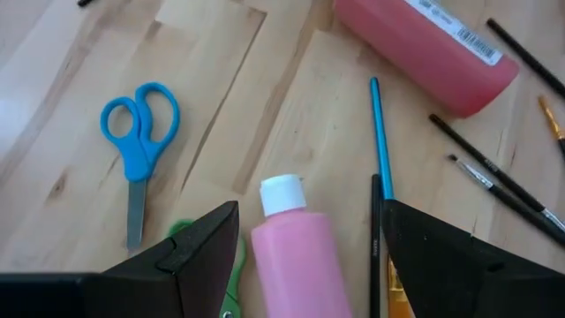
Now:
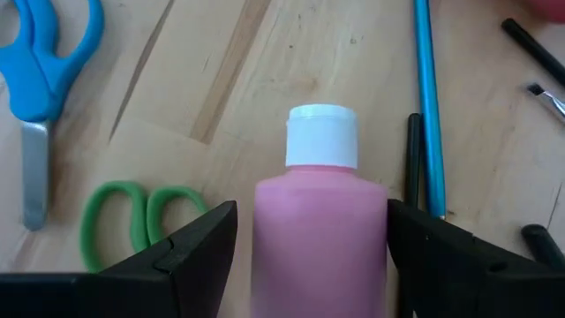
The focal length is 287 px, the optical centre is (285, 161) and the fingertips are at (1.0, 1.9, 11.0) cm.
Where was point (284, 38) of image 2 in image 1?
[291, 126]
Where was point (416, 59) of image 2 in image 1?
[375, 138]
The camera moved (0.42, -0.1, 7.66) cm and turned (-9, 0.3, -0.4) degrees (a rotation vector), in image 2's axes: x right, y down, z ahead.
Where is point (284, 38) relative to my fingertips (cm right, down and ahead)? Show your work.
Same point in image 1: (291, 126)
Lens distortion: small
With the camera's turn undone = (291, 126) rotated by (9, -0.3, 0.4) degrees = (290, 79)
Disparity in y = 79 - 38 = 41 px
Pixels from centre = 79 - 161 = -82 px
Depth = (focal length * move down - pixels from centre * move ahead) / disparity = (287 * (-0.1) - (-82) * 7.66) / 41 = (-28.7 - (-628.12)) / 41 = 599.42 / 41 = 14.6 cm
Right of the camera = (x - centre x) * depth / focal length = (284 - 285) * 14.6 / 287 = -0.1 cm
Down from the camera = (y - centre y) * depth / focal length = (38 - 161) * 14.6 / 287 = -6.3 cm
From the fingertips = (right, down, depth) - fingertips = (-0.1, -6.3, 14.6) - (1.0, 1.9, 11.0) = (-1.1, -8.2, 3.6) cm
Would closing now pinch that exact spot? no
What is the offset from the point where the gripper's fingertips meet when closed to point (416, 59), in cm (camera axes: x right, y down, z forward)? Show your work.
Same point in image 1: (375, 138)
Lens distortion: small
With the camera's turn undone = (375, 138) rotated by (9, -0.3, 0.4) degrees = (376, 92)
Disparity in x = 376 - 416 = -40 px
Pixels from centre = 376 - 285 = 91 px
Depth = (focal length * move right - pixels from centre * move ahead) / disparity = (287 * 0.42 - 91 * 7.66) / (-40) = (120.54 - 697.06) / (-40) = -576.52 / (-40) = 14.4 cm
Right of the camera = (x - centre x) * depth / focal length = (416 - 285) * 14.4 / 287 = 6.6 cm
Down from the camera = (y - centre y) * depth / focal length = (59 - 161) * 14.4 / 287 = -5.1 cm
From the fingertips = (right, down, depth) - fingertips = (6.6, -5.1, 14.4) - (1.0, 1.9, 11.0) = (5.6, -7.0, 3.4) cm
Would closing now pinch that exact spot? no
